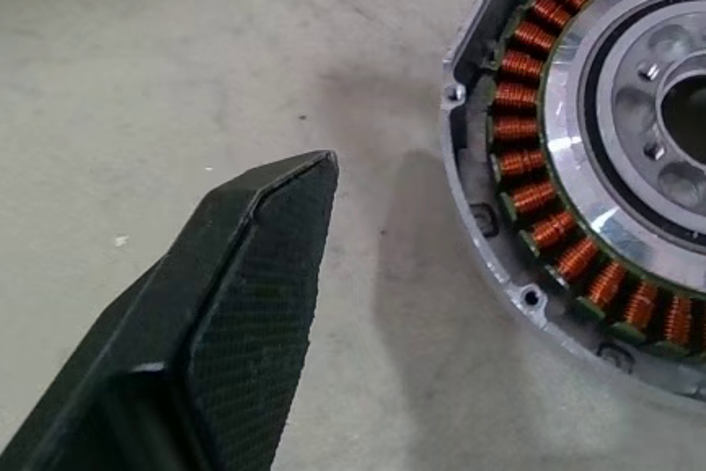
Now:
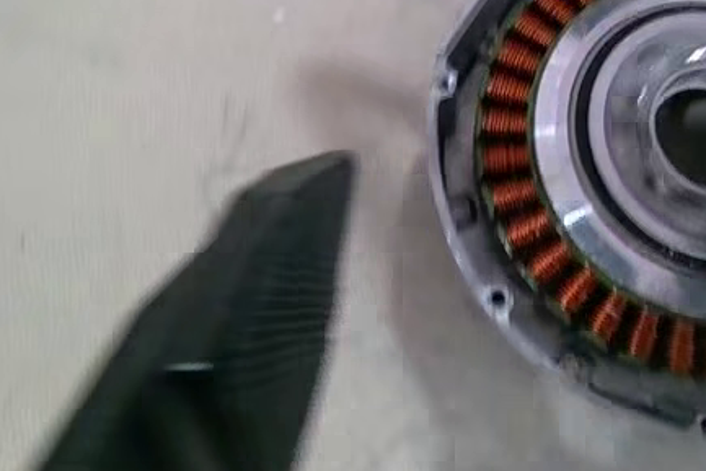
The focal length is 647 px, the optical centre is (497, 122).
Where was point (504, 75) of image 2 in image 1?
moved
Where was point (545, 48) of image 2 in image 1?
moved
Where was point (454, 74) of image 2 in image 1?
moved
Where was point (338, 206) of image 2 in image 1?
on the gripper
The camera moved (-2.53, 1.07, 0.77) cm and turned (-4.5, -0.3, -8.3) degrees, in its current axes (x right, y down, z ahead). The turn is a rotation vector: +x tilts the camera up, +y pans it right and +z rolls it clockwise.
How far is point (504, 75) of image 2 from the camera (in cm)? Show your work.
In image 1: it moved, so can't triangulate
Depth by eye ≈ 10.6 cm
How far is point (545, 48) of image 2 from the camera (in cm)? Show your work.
In image 1: it moved, so can't triangulate
Depth by eye ≈ 10.6 cm
